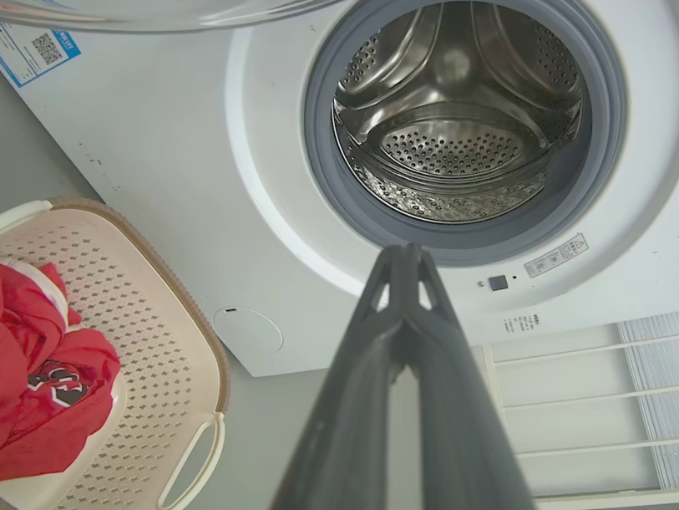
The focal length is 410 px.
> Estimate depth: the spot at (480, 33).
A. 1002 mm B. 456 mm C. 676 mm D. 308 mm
C
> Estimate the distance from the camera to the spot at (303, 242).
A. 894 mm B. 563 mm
B
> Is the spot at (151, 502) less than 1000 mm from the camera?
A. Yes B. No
A
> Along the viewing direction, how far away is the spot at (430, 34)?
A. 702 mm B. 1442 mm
A
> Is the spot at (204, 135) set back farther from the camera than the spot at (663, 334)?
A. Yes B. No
B
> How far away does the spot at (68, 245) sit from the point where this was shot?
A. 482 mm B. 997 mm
A
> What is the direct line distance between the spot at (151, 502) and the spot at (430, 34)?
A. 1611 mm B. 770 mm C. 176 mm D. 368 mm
B
